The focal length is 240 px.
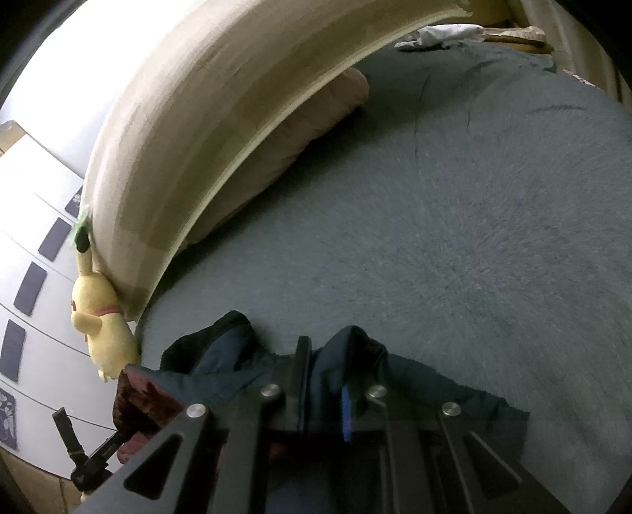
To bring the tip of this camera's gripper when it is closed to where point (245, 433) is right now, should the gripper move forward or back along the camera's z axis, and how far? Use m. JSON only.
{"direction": "back", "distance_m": 0.071}

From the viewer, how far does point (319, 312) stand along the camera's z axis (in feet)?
0.75

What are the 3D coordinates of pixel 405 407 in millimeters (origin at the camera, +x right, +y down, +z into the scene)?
(29, 44, 70)

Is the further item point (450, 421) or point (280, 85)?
point (280, 85)

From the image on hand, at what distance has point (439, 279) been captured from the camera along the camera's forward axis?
0.17m

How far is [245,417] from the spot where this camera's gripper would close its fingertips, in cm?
6.9

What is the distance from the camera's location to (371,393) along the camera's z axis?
78 millimetres

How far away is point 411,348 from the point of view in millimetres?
162

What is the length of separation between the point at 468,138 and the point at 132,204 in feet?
1.72

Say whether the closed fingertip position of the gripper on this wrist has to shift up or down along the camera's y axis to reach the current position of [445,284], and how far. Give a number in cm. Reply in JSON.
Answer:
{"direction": "up", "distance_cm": 3.0}

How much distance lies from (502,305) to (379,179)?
196 mm

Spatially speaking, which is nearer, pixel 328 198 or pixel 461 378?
pixel 461 378

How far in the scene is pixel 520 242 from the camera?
0.14 meters

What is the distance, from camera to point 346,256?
24.2 cm

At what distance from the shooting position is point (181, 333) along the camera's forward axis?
0.40 metres

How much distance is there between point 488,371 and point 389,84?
0.52 m

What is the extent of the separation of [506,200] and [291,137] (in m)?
0.32

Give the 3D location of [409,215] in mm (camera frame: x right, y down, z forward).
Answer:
(86, -58, 217)

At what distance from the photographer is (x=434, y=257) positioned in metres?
0.18

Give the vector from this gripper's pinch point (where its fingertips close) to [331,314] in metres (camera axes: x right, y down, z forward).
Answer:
(0.010, -0.002, 0.092)

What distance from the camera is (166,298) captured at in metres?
0.50

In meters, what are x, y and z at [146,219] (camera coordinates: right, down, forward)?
(-0.317, -0.105, 0.355)

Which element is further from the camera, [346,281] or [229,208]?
[229,208]

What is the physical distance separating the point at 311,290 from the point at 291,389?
171mm

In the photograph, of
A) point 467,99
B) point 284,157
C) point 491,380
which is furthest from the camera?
point 284,157

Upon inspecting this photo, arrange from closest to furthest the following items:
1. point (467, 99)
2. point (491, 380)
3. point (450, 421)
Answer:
point (450, 421) → point (491, 380) → point (467, 99)

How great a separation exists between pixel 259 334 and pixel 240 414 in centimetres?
20.5
